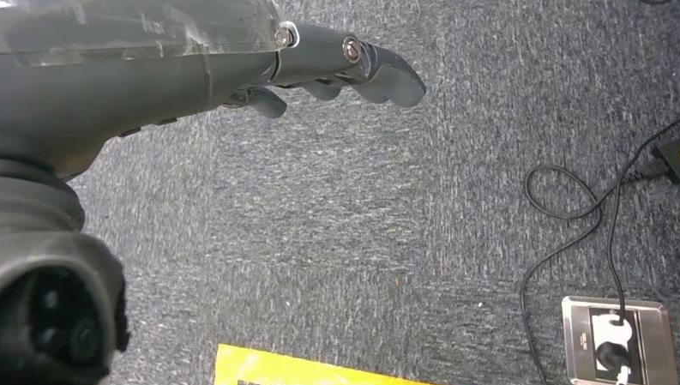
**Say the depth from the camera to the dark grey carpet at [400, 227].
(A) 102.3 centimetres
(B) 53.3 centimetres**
B

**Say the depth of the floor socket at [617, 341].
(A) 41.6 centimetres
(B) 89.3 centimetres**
A

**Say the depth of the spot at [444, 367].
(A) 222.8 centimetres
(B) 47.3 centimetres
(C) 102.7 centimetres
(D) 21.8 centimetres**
B

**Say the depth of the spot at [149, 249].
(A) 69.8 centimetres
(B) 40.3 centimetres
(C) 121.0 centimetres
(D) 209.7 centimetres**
A

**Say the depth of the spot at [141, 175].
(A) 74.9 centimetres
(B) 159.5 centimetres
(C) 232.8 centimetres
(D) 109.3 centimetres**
A

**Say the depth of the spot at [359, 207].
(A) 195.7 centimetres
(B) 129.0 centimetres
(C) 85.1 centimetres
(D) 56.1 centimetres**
D

